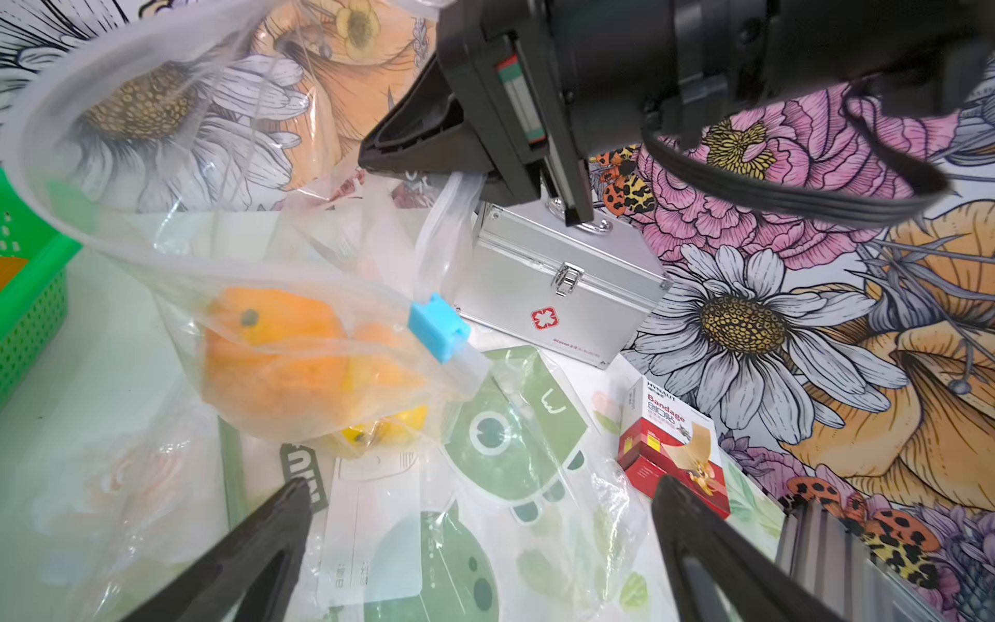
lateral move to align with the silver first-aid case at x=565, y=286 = right by 10.2 centimetres
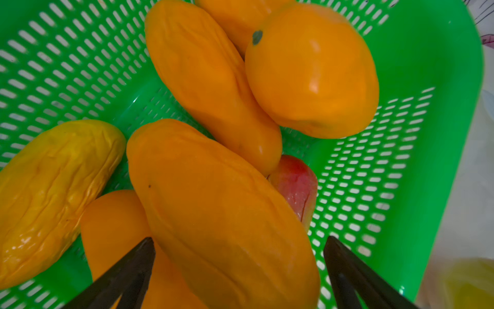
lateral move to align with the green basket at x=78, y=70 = left by 12.3 centimetres
